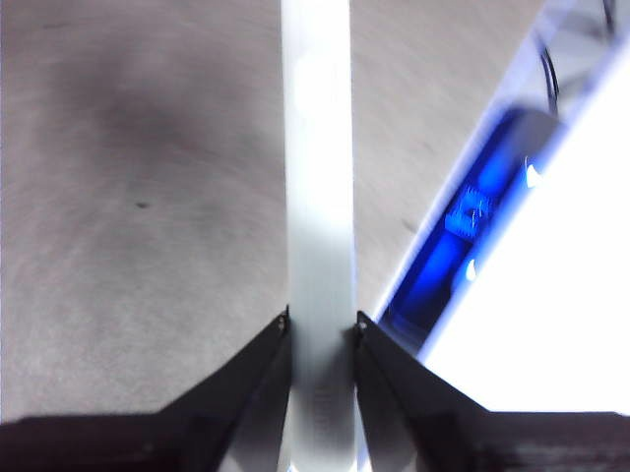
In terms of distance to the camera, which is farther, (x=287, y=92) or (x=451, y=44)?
(x=451, y=44)

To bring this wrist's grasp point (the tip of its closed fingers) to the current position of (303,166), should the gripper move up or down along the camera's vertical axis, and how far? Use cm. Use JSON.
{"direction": "up", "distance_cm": 4.8}

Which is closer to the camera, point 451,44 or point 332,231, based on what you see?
point 332,231

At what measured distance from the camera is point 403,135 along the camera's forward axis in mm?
259

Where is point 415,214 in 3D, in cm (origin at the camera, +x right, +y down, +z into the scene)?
(5.4, -1.3, 26.0)

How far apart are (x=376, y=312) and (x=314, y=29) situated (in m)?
0.18

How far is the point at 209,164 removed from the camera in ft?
0.87

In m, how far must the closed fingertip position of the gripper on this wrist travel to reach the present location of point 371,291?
0.14

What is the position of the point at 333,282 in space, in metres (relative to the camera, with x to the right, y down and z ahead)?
(0.003, 0.012, 0.115)

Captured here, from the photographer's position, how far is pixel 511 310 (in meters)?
0.27

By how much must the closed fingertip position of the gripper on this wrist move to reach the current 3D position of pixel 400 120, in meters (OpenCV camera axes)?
(0.044, -0.097, 0.136)

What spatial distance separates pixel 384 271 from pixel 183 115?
15.0cm

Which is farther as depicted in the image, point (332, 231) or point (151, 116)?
point (151, 116)

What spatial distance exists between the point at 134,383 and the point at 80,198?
0.382ft

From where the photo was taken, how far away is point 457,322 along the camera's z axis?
27.4 cm

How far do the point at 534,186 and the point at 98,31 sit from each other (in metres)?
0.28

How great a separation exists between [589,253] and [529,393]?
3.62 inches

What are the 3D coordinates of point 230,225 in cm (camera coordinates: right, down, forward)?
(-5.4, -0.7, 26.5)

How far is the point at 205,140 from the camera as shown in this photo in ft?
0.87

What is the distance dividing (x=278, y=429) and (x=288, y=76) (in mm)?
90

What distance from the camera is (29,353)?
0.27 m

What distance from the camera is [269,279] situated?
0.869 ft

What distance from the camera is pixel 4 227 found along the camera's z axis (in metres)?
0.27

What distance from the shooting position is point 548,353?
0.27 meters

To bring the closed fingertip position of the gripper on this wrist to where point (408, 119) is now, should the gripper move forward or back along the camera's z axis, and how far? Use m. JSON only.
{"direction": "forward", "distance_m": 0.136}
